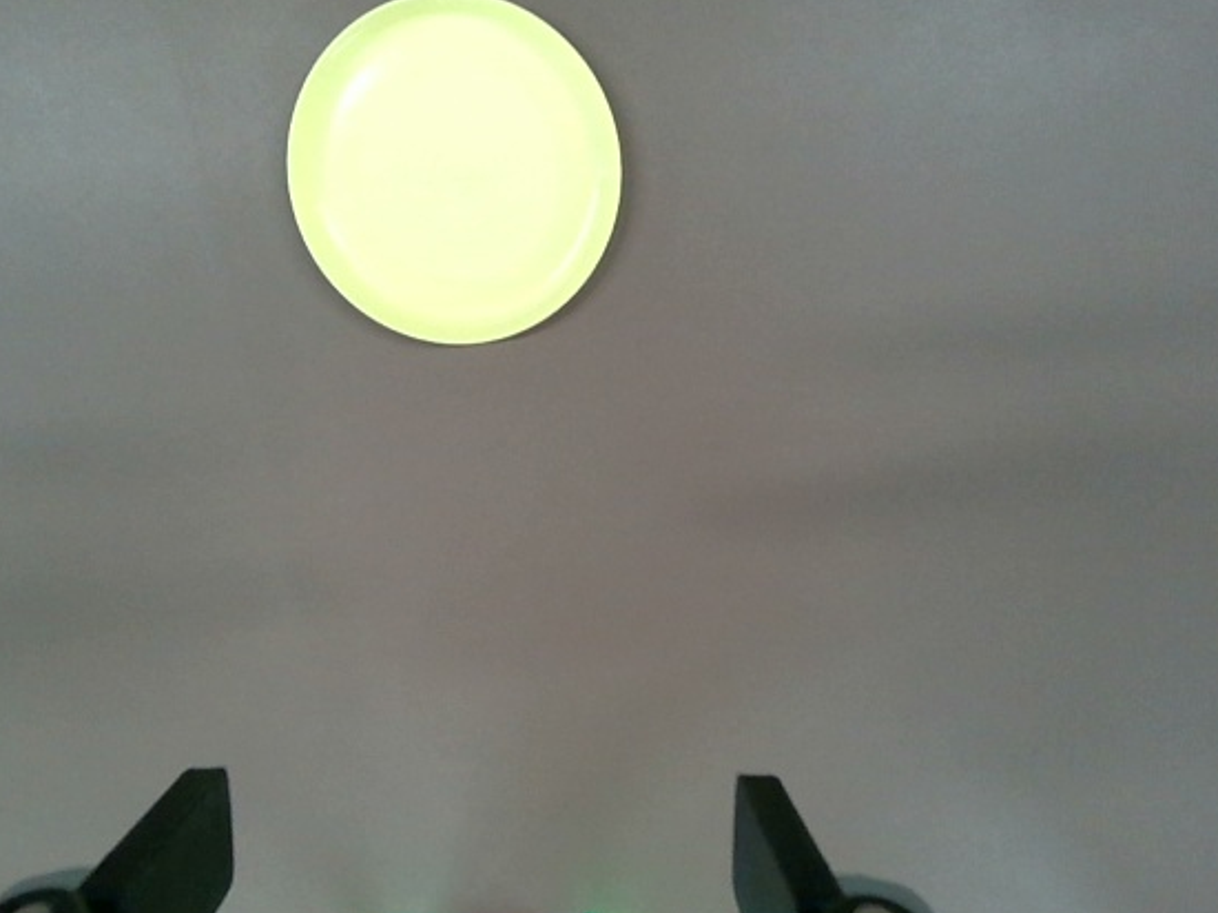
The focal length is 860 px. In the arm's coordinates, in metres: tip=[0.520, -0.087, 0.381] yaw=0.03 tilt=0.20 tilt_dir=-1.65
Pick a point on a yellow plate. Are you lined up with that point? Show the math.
Yellow plate: at (450, 142)
Going straight down, the gripper lands at: (536, 391)
Gap right in the picture ≈ -0.046 m
Gap up in the picture ≈ 0.143 m
Picture right, in the arm's axes = (cos(yaw), sin(yaw)) = (cos(0.03), sin(0.03)) = (1.000, 0.030)
Picture up, in the arm's axes = (-sin(yaw), cos(yaw)) = (-0.030, 1.000)
Move = gap right × picture right + gap up × picture up = -0.046 × (1.000, 0.030) + 0.143 × (-0.030, 1.000) = (-0.050, 0.142) m
New position = tip + move = (0.520, -0.087) + (-0.050, 0.142) = (0.470, 0.055) m
Length of the move = √((-0.050)² + 0.142²) = 0.151 m
Lined up (within 0.02 m)? 0.151 ≥ 0.02, so no
